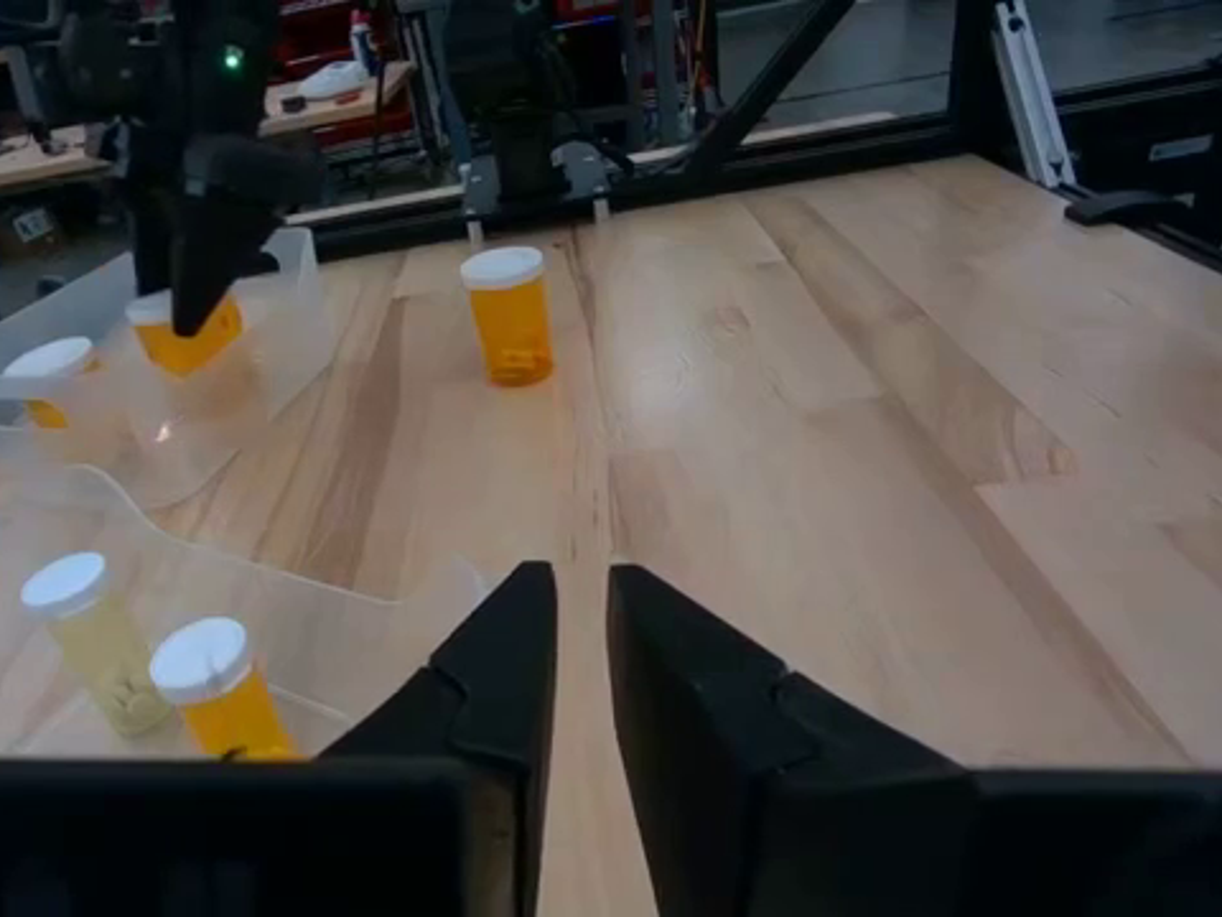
Q1. What width must the gripper clear to close on the white cap @ (202, 661)? Measure in m.
A1. 0.026 meters.

Q2. distance camera the white cap @ (202, 661)
Measure in m.
A2. 0.220 meters.

